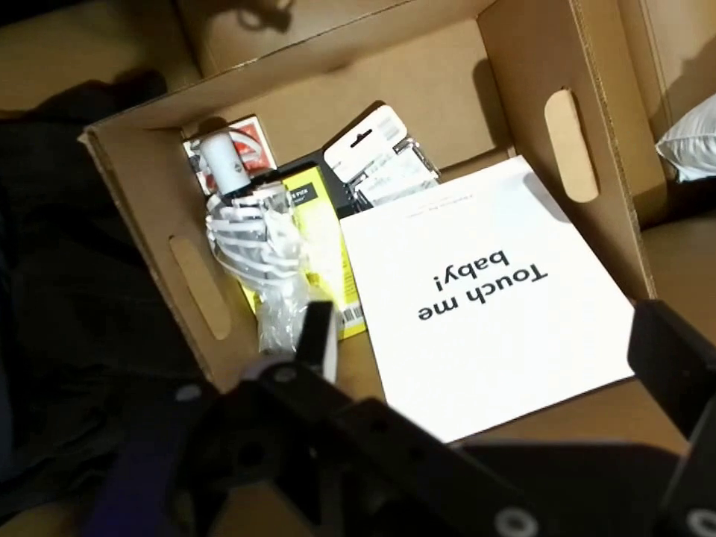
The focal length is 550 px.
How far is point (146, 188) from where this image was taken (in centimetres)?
48.4

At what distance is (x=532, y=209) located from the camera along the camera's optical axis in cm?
59.1

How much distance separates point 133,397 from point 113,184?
0.221 meters

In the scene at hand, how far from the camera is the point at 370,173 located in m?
0.670

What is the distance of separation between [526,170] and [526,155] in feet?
0.125

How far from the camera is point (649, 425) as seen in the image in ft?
1.341

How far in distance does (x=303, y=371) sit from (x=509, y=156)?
2.103 ft

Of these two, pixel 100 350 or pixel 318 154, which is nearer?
pixel 100 350

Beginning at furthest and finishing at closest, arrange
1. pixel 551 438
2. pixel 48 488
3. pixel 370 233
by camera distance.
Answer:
pixel 370 233, pixel 48 488, pixel 551 438

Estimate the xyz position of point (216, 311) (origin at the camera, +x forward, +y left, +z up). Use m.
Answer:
(0.524, 0.133, -0.041)

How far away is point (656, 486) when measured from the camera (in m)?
0.083

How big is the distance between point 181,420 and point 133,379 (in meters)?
0.480

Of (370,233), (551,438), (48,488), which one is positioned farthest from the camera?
(370,233)

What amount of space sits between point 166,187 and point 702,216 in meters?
0.716

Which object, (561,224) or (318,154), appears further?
(318,154)

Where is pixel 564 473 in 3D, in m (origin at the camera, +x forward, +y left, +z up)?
(0.087, -0.034, -0.033)

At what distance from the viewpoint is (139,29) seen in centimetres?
67.3

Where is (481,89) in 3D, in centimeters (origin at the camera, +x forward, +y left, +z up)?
(68.6, -15.6, 22.6)

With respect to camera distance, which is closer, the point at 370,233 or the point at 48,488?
the point at 48,488

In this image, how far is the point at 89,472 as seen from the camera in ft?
1.788

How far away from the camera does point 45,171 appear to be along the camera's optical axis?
1.834ft

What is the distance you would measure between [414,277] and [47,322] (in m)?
0.344

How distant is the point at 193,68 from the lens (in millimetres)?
677
